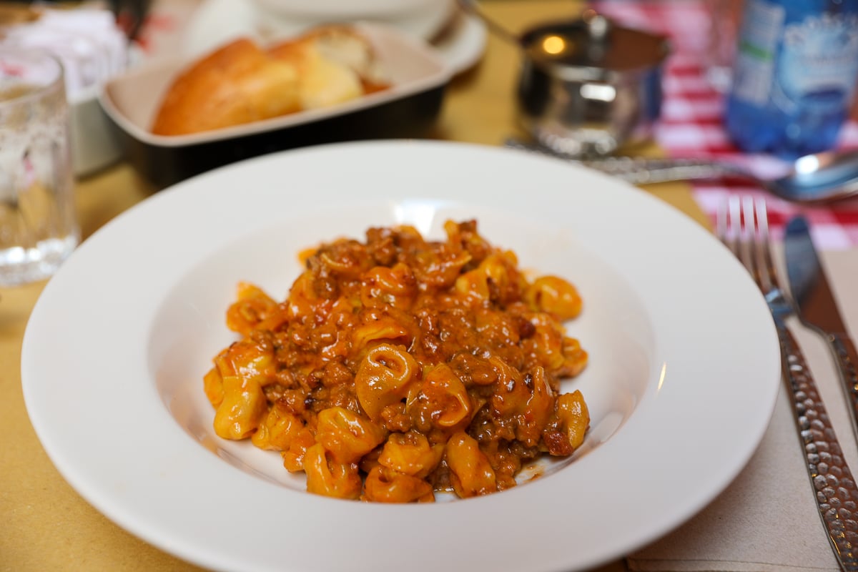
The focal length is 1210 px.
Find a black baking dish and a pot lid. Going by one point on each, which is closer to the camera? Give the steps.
Black baking dish: at (284, 129), depth ≈ 57.7 cm
Pot lid: at (593, 46), depth ≈ 64.2 cm
Compare the depths: 57.7 < 64.2
Closer to the camera: black baking dish
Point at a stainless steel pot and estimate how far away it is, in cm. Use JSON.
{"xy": [589, 85], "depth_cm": 62.3}
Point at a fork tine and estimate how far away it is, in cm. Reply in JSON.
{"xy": [767, 252], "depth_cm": 55.6}
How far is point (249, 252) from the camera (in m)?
0.530
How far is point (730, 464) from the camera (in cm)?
40.5
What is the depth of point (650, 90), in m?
0.633
